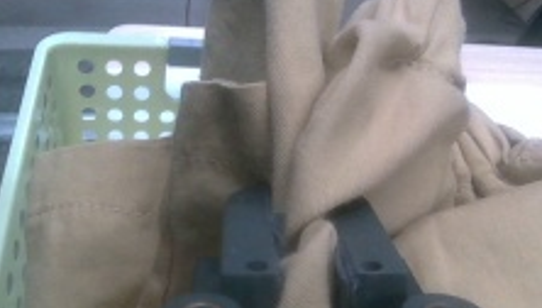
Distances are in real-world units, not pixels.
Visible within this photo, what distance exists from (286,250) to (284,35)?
0.049 metres

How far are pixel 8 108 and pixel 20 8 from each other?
0.325 meters

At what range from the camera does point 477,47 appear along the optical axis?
570 millimetres

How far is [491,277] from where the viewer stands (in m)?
0.112

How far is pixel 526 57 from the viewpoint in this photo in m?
0.576

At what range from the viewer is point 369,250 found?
8.3cm

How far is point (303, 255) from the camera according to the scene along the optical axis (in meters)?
0.087

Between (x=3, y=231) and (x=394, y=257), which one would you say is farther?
(x=3, y=231)

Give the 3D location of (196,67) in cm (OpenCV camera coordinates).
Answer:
(-4.2, -4.7, 29.6)

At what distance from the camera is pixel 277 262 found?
0.083 m

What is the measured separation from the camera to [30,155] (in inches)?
8.63

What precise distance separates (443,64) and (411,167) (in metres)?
0.029

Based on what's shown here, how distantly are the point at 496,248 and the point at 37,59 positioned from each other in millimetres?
226

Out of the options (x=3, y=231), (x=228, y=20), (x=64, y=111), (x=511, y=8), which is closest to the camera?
(x=228, y=20)

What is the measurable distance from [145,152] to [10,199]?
0.079m

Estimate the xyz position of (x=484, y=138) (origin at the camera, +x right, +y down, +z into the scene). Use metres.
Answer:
(0.055, -0.004, 0.141)

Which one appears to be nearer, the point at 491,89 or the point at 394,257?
the point at 394,257

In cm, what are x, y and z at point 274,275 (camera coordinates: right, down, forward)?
(0.0, 1.9, 8.0)

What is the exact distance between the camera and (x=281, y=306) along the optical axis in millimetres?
81

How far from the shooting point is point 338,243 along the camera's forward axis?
8.8 centimetres

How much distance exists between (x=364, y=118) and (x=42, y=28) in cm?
149.8

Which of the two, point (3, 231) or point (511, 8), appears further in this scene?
point (511, 8)

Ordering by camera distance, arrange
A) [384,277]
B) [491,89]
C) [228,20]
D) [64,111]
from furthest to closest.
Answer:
[491,89] → [64,111] → [228,20] → [384,277]
